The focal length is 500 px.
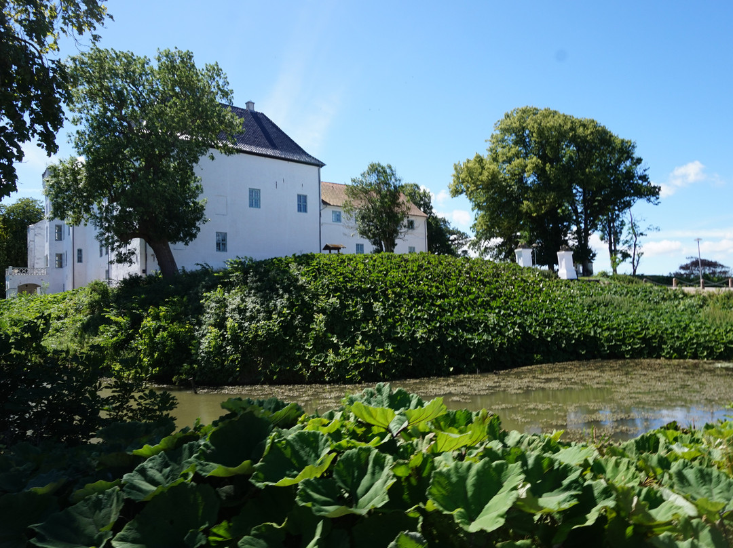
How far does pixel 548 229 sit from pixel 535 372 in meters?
27.5

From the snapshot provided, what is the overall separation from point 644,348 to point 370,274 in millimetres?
7073

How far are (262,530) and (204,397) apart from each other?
946 cm

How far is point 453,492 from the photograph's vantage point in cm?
103

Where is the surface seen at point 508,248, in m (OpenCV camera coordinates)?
(11.19, -2.01, 39.41)

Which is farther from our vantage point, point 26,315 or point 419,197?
point 419,197

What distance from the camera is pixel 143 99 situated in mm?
20469

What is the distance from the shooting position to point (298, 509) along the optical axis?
108cm

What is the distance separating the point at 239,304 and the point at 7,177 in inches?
235

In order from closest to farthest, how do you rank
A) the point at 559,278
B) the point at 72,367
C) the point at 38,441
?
the point at 38,441 → the point at 72,367 → the point at 559,278

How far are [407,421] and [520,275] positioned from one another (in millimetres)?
15171

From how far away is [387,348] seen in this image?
1112cm

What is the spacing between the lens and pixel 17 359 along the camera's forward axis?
384cm

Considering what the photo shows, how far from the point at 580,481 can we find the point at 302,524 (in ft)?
2.00

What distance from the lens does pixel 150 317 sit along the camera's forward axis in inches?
510

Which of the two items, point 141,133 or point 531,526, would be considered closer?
point 531,526

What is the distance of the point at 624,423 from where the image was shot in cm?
630

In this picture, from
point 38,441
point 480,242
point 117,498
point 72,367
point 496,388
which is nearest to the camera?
point 117,498

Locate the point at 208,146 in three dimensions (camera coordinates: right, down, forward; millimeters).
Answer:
(-6985, -5633, 22062)

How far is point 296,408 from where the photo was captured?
183 cm

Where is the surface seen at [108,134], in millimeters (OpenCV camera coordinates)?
(-10088, -5448, 19469)

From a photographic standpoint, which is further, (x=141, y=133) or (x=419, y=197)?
(x=419, y=197)

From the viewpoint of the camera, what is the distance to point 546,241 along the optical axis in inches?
1417
